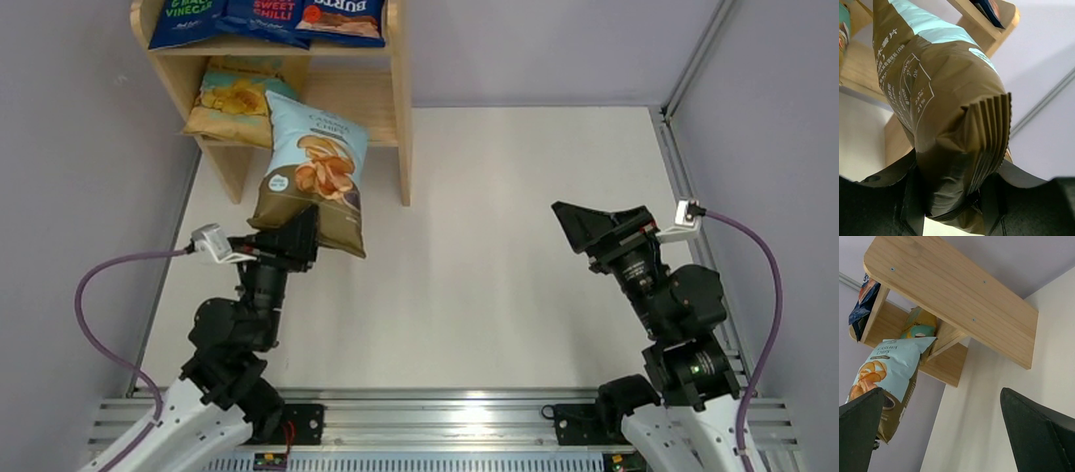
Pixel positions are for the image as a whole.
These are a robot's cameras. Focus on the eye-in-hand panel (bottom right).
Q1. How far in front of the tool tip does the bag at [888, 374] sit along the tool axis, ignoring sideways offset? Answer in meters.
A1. 0.187 m

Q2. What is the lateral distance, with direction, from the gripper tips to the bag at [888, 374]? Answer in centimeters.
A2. 11.3 cm left

